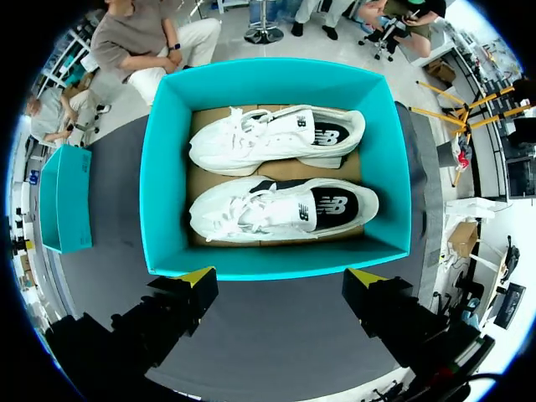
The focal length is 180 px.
Prompt: Suppose the insole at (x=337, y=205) is dragged straight away from the shoe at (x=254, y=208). Which way does it move in the camera's view, right or left?
Response: Right

Prompt: To guard the insole against a sideways collision with the shoe, on which side of the insole should a bumper go, left or right?
Response: Left

